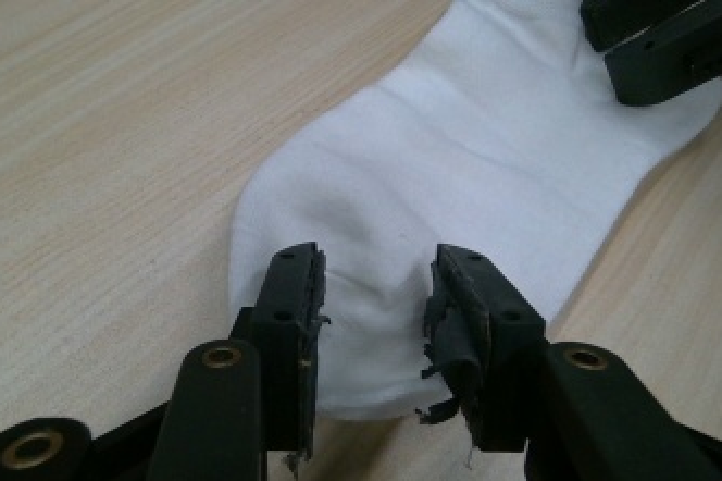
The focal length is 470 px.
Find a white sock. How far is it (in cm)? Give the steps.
Pixel: (486, 155)
Endpoints: (379, 81), (565, 300)
Apparent span = √((565 - 379)² + (300 - 81)²) = 287 px
Real span ≈ 8.9 cm
Distance from the camera = focal length · real span / apparent span = 470 · 8.9 / 287 = 14.6 cm
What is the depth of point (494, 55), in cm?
16.5
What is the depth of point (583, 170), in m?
0.149
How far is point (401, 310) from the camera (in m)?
0.098
